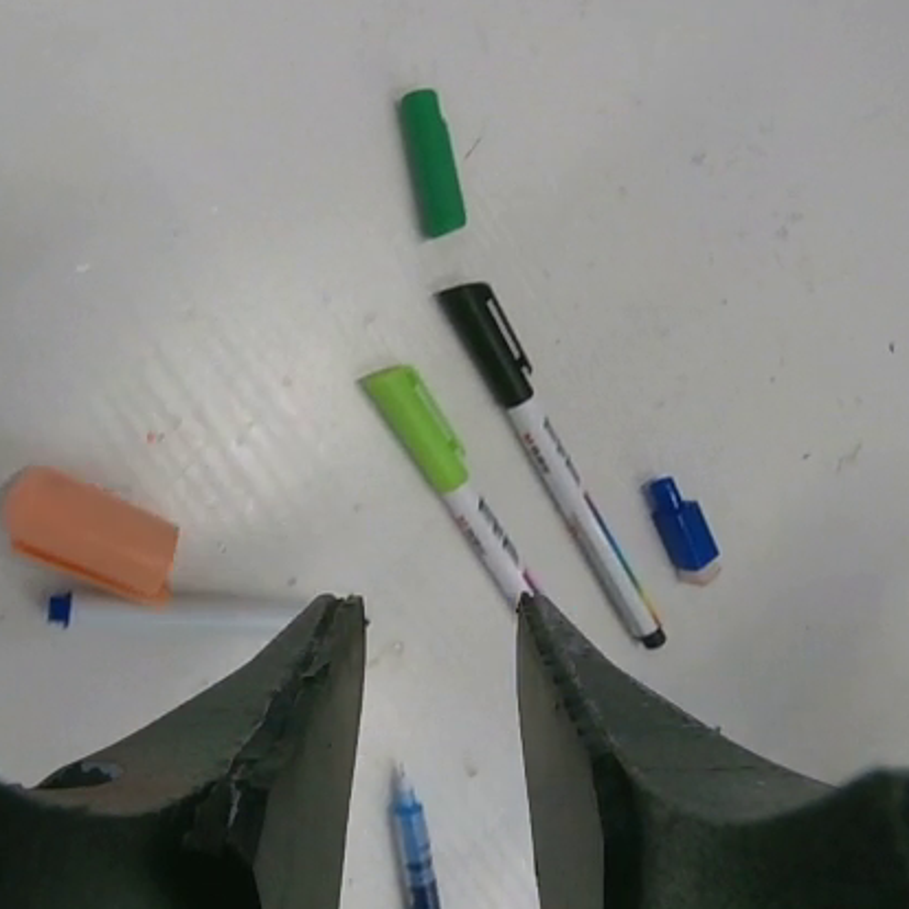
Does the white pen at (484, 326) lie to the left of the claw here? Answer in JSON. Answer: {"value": false}
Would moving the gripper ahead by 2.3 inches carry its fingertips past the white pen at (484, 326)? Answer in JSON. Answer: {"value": false}
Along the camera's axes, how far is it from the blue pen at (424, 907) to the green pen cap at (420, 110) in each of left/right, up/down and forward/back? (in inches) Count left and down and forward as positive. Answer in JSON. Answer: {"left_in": 0.0, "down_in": -9.4, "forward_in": -0.7}
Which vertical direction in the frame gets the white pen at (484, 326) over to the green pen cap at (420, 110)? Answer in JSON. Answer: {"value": "up"}
